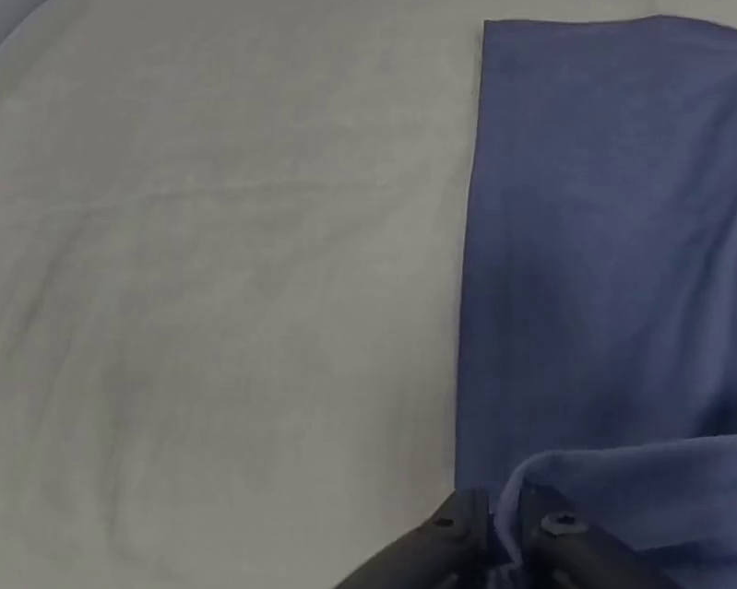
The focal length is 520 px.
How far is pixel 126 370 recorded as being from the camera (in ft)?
0.81

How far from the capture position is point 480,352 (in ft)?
0.66

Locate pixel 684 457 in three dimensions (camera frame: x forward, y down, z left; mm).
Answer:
(125, 48, -87)

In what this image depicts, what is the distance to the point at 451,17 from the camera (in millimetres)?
330

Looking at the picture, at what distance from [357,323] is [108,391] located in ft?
0.44

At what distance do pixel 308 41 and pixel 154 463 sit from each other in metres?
0.29

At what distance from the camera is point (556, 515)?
3.53 inches

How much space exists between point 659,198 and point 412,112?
144 mm

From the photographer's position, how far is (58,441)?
24.0cm

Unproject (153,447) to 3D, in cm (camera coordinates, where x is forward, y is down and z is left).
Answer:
(22.3, 6.7, 9.9)

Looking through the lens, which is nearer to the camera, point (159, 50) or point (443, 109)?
point (443, 109)

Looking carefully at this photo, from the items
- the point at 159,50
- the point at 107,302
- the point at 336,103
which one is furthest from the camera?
the point at 159,50

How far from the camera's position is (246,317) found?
24.3 cm

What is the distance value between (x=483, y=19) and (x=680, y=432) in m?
0.29

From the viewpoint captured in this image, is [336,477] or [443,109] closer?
[336,477]

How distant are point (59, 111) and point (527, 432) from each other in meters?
0.47

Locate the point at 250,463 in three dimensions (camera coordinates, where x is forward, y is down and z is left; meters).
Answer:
(0.206, 0.067, 0.050)

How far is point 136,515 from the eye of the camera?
20.9 cm

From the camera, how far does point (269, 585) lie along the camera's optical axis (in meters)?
0.18

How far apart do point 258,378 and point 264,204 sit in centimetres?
9.8

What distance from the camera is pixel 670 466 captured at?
125mm

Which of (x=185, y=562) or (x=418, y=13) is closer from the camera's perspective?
(x=185, y=562)

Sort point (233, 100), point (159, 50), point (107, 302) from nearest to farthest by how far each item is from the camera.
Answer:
point (107, 302), point (233, 100), point (159, 50)
